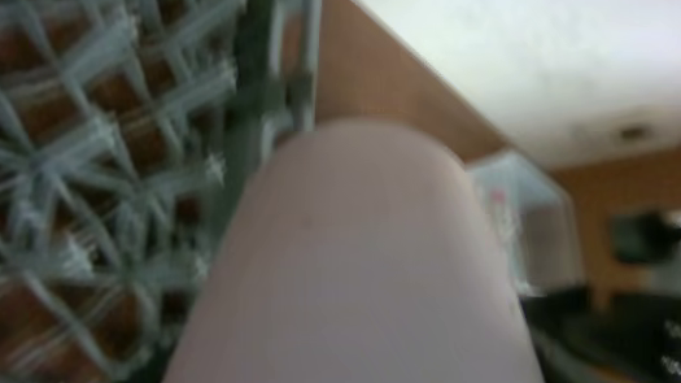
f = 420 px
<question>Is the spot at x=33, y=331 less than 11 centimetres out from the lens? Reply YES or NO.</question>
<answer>NO</answer>
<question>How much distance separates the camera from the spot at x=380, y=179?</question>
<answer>That's 8.7 centimetres.</answer>
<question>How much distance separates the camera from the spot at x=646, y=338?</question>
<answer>Roughly 25.8 centimetres.</answer>
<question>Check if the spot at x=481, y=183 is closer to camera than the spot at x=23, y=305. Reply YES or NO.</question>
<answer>NO</answer>
